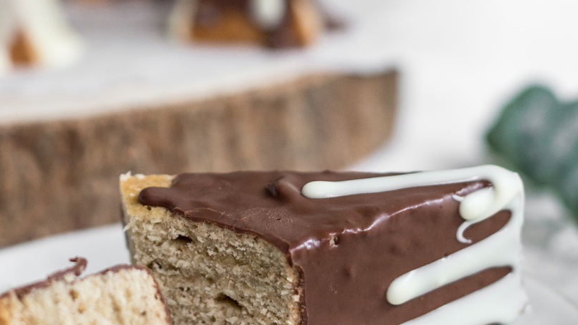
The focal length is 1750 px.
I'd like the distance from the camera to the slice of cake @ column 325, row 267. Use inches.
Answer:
15.3 in
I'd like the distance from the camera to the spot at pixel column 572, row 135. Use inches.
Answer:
20.3 in
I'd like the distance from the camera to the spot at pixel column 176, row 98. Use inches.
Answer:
20.8 in
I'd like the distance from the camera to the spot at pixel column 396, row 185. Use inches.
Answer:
16.3 in
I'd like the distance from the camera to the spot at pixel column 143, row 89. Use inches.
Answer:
20.9 in
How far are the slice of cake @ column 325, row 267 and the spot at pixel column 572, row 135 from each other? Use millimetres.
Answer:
154 mm
